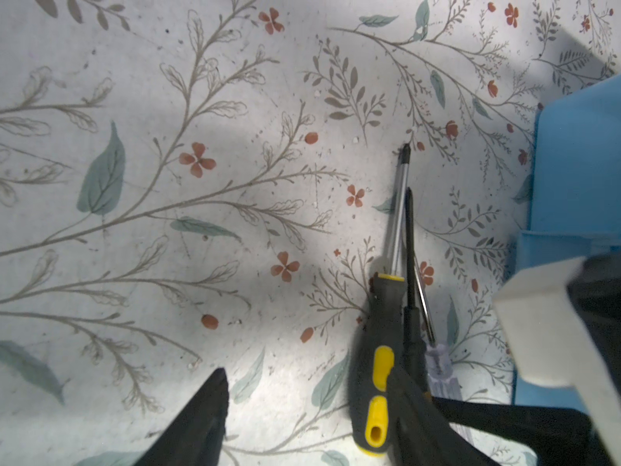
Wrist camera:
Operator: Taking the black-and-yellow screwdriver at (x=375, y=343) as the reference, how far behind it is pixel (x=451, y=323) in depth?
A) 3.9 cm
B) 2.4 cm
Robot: A
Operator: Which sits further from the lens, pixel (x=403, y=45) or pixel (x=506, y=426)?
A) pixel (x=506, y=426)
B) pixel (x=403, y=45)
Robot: B
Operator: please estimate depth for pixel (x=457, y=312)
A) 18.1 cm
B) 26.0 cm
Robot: A
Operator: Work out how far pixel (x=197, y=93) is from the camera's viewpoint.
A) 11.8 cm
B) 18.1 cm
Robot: A
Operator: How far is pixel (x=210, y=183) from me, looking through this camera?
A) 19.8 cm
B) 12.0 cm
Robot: B
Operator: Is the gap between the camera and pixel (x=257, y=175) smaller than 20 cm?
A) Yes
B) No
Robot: A
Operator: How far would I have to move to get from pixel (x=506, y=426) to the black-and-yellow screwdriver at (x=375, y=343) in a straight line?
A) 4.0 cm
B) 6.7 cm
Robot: B
